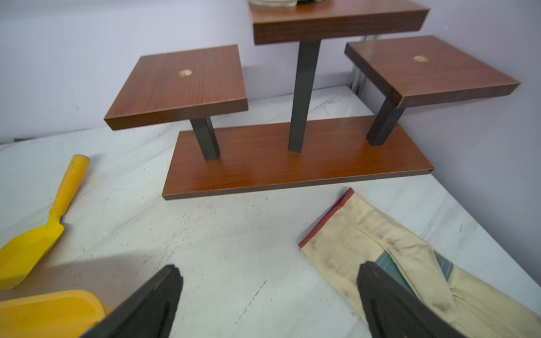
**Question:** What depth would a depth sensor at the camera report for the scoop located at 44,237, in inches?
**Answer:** 11.2 in

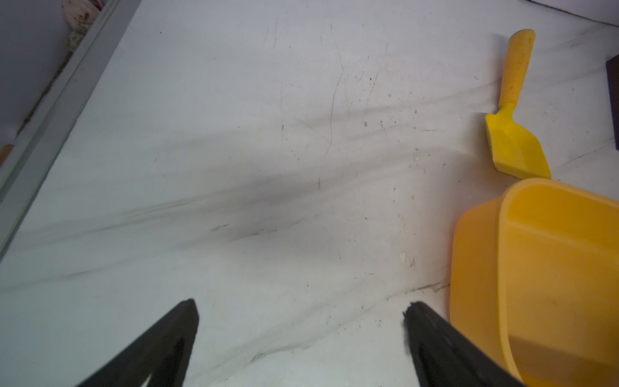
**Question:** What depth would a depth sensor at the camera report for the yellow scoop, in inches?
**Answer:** 9.8 in

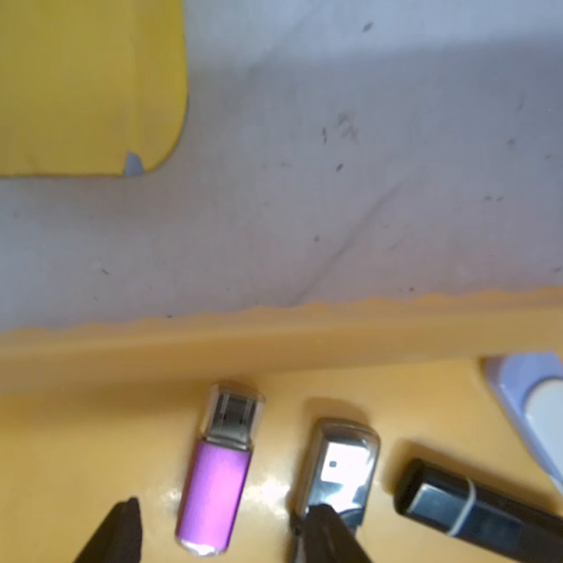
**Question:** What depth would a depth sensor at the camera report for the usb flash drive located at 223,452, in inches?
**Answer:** 4.5 in

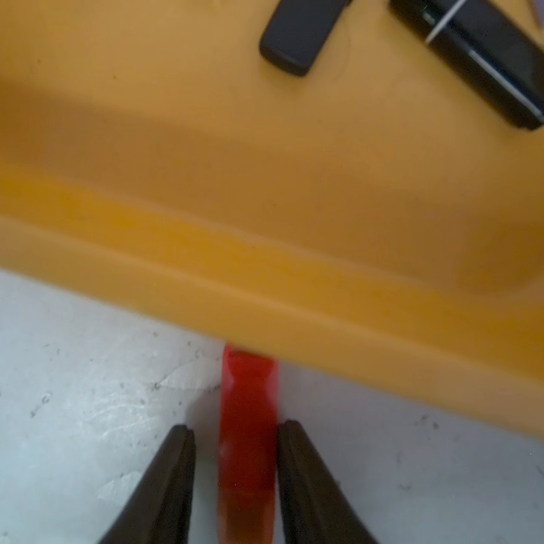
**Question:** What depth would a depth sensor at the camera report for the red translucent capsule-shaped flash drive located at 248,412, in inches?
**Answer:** 3.4 in

